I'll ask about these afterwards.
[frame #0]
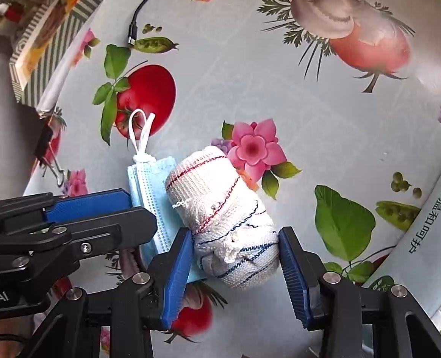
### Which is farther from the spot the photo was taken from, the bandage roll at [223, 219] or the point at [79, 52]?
point at [79, 52]

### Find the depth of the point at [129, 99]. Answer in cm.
18.9

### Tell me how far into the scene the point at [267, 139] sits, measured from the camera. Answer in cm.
14.7

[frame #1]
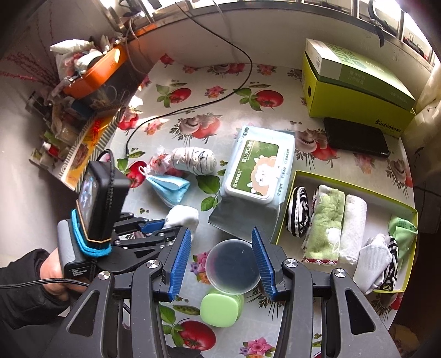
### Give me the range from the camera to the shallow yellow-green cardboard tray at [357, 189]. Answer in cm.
20.4

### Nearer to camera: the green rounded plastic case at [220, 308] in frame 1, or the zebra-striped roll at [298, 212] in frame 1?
green rounded plastic case

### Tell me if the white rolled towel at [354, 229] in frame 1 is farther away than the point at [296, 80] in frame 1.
nope

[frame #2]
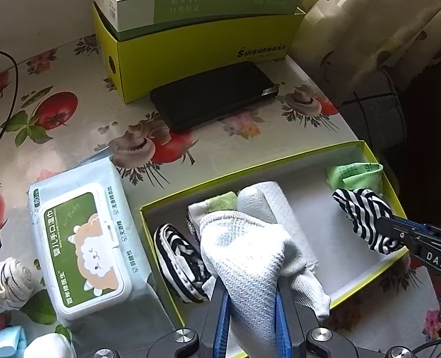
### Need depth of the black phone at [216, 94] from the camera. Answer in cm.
33.2

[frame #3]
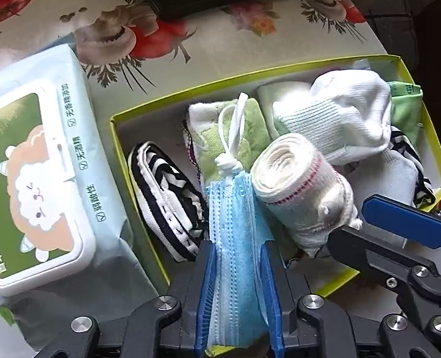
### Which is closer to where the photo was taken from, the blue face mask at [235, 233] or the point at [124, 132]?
blue face mask at [235, 233]

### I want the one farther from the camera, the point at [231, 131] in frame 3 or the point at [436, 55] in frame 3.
point at [436, 55] in frame 3

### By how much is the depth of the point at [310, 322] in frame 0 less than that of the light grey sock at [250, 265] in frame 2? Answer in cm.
4.1

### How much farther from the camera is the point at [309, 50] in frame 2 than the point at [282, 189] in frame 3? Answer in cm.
27.4

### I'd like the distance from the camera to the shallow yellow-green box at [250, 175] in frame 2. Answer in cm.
26.2

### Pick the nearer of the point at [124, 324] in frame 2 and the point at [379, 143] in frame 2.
point at [124, 324] in frame 2

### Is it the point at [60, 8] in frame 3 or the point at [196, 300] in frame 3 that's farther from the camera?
point at [60, 8] in frame 3

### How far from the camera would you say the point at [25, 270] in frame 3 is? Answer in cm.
9.5

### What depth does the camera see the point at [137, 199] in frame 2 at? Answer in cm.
26.3

